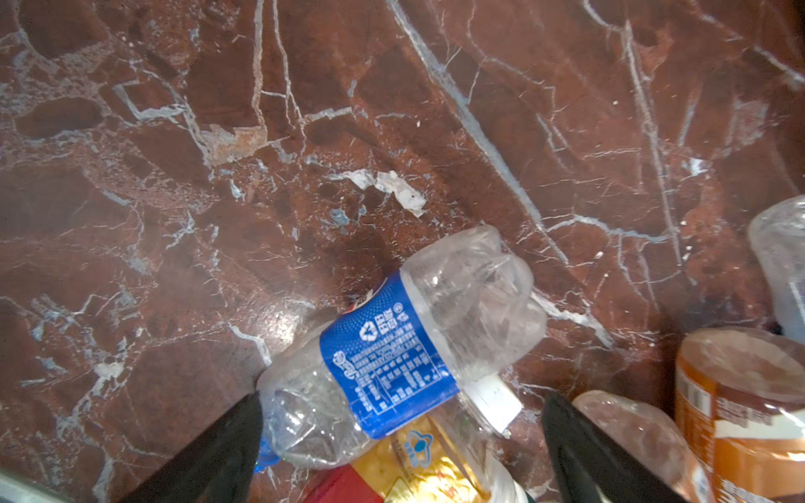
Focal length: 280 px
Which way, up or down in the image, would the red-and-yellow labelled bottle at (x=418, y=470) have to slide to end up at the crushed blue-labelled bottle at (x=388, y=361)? up
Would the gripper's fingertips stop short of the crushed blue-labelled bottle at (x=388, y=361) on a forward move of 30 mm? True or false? false
